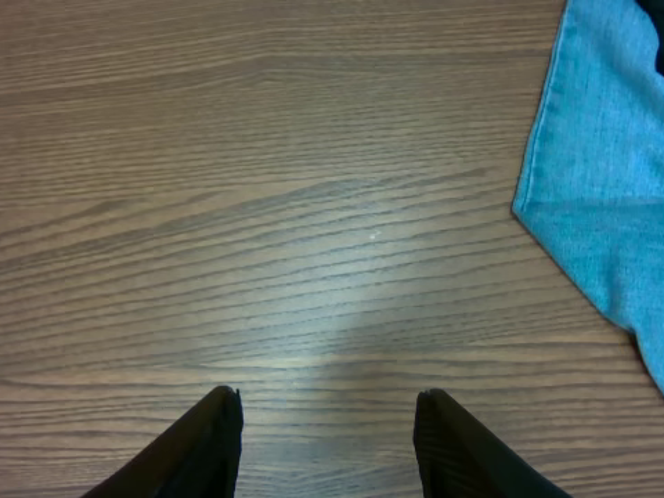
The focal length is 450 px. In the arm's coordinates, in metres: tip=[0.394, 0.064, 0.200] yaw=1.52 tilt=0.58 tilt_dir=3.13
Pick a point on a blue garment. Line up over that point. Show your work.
Blue garment: pixel (612, 206)
Spot straight below the gripper: (335, 347)
Error right in the image: about 0.184 m
Error up in the image: about 0.092 m
Image right, in the arm's axes = (cos(yaw), sin(yaw)) = (cos(1.52), sin(1.52)) = (0.051, 0.999)
Image up, in the arm's axes = (-sin(yaw), cos(yaw)) = (-0.999, 0.051)
Move = error right * image right + error up * image up = 0.184 * (0.051, 0.999) + 0.092 * (-0.999, 0.051) = (-0.083, 0.189) m
New position = tip + move = (0.394, 0.064) + (-0.083, 0.189) = (0.311, 0.253) m
Length of the move = sqrt((-0.083)^2 + 0.189^2) = 0.206 m
Already lined up (within 0.02 m)? 0.206 >= 0.02, so no
